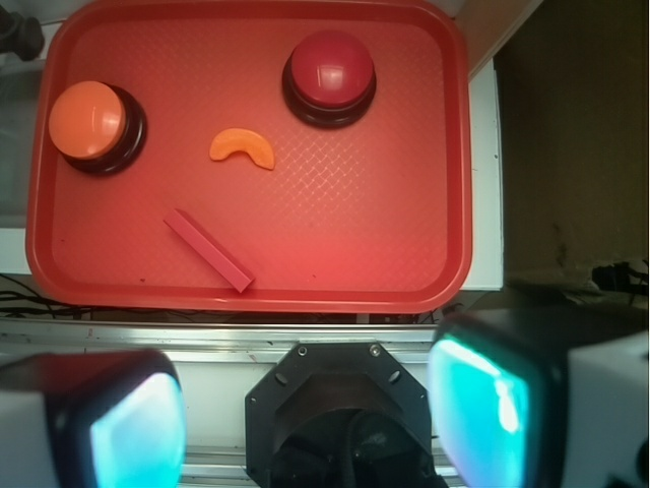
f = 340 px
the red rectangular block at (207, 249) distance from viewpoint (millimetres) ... 291
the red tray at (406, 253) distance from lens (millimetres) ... 316
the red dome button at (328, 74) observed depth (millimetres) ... 289
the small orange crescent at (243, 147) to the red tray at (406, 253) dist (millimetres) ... 183
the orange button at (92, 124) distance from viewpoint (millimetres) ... 290
